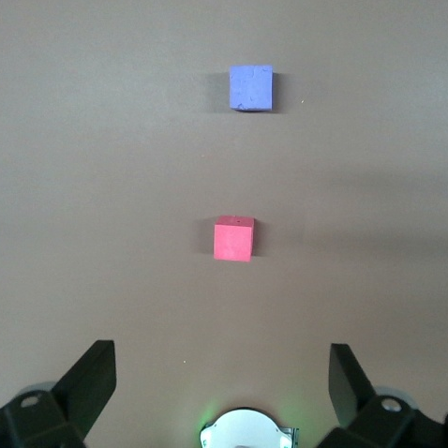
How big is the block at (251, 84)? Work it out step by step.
Physical size ≈ 6.2 cm
Endpoints: (251, 66), (251, 111)
Size in pixels = 111 − 66 = 45 px
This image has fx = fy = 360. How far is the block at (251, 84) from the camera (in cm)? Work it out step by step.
Depth = focal length × physical size ÷ size in pixels = 360 × 6.2 ÷ 45 = 49.6 cm
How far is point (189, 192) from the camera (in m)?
0.631
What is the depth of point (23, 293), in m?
0.709
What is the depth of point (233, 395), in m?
0.736
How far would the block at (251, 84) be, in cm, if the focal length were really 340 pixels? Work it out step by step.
Depth = focal length × physical size ÷ size in pixels = 340 × 6.2 ÷ 45 = 46.8 cm
